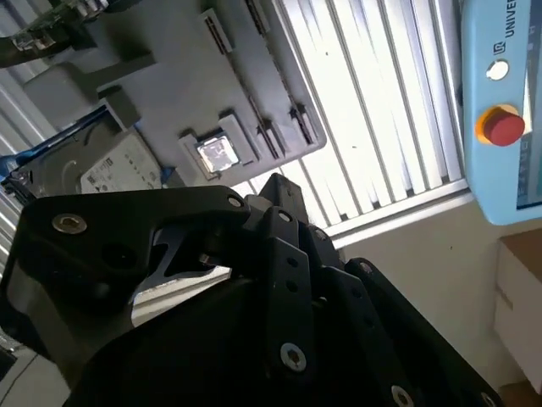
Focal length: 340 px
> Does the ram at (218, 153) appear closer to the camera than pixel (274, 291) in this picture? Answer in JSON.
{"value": false}
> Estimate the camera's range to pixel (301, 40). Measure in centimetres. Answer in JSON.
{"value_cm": 30.2}
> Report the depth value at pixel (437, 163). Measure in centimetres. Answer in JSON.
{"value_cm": 36.4}
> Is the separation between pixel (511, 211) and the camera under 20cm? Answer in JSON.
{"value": false}
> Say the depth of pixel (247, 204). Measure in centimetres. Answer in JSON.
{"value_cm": 11.2}
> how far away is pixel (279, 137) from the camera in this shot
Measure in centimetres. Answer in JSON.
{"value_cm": 33.7}
